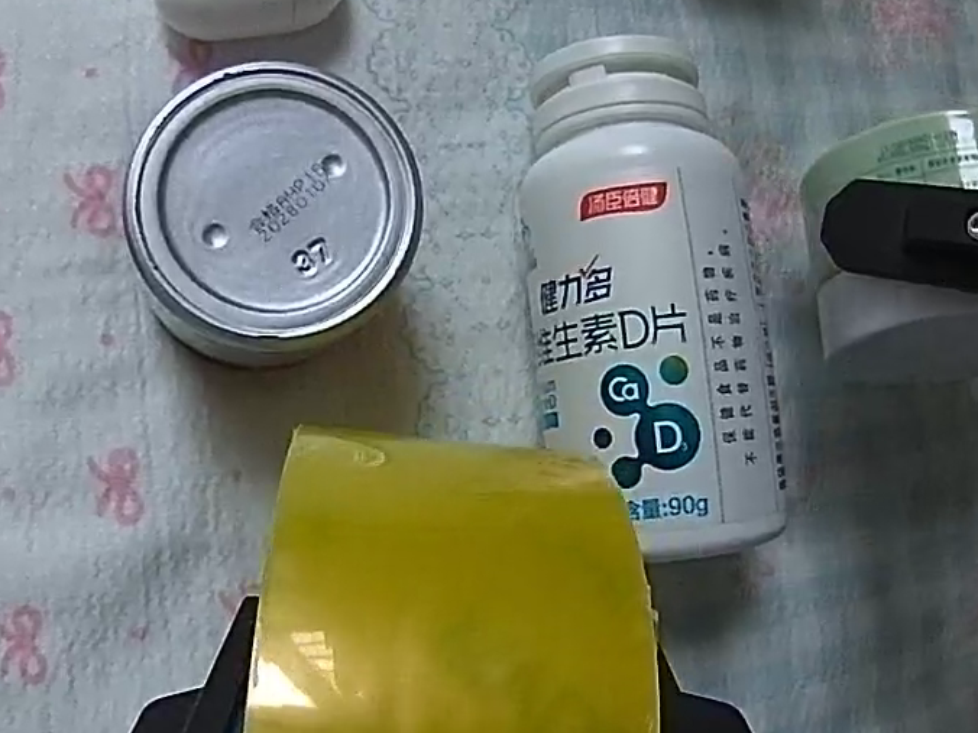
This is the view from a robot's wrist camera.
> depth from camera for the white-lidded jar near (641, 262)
From the viewpoint of this photo, the white-lidded jar near (641, 262) is 16.4 cm away.
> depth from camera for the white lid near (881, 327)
From the viewpoint of this photo, the white lid near (881, 327) is 16.2 cm away.
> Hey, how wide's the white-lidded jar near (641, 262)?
Edge to edge, the white-lidded jar near (641, 262) spans 4.7 cm.
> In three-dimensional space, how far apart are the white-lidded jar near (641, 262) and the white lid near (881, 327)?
Going straight from the white-lidded jar near (641, 262) to the white lid near (881, 327) covers 5.1 cm.
